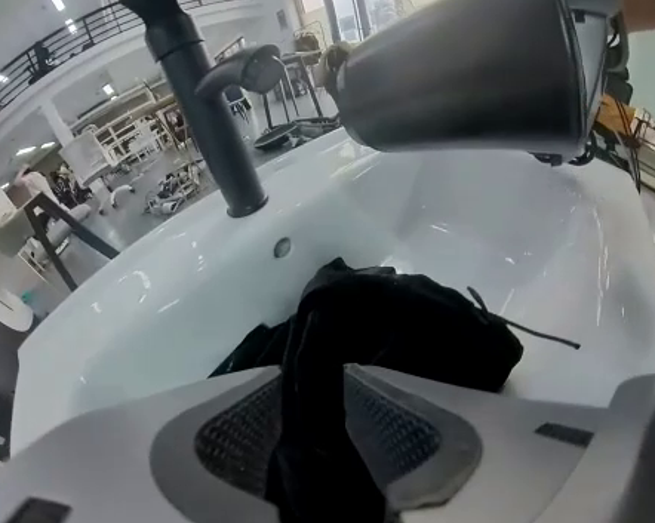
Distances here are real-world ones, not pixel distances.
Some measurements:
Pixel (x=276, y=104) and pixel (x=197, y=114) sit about 132.6 in from each other.
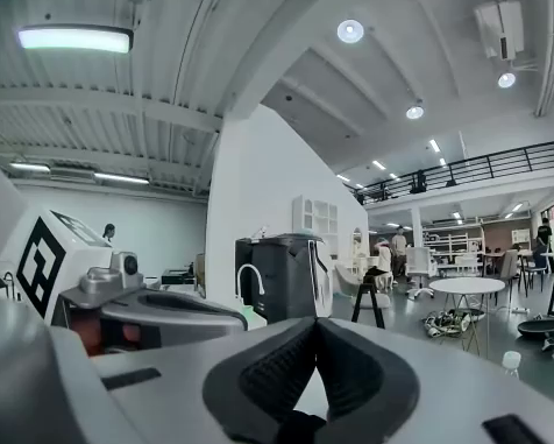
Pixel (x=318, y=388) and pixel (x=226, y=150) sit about 72.2 in from each other.
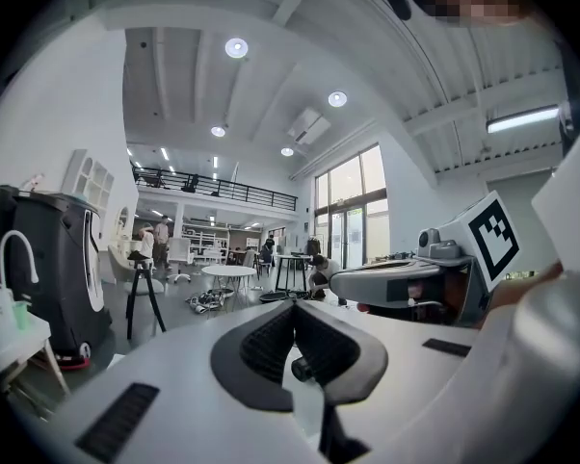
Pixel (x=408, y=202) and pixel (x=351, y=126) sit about 112.6 in from each other.
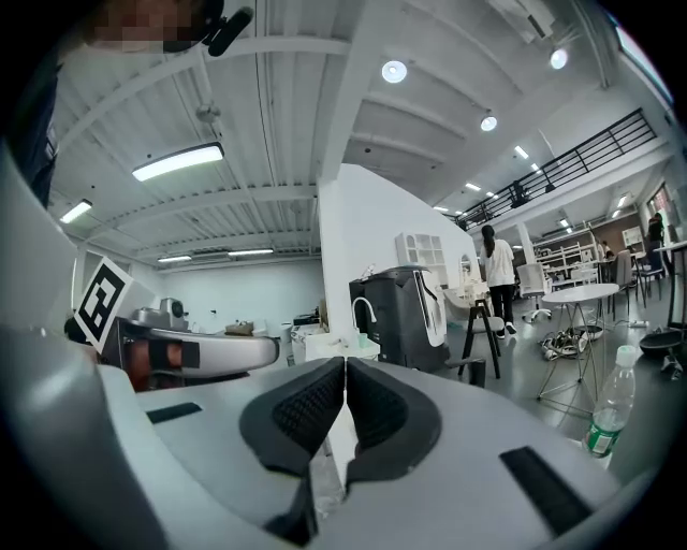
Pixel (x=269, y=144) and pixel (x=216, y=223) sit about 91.3 in from each other.
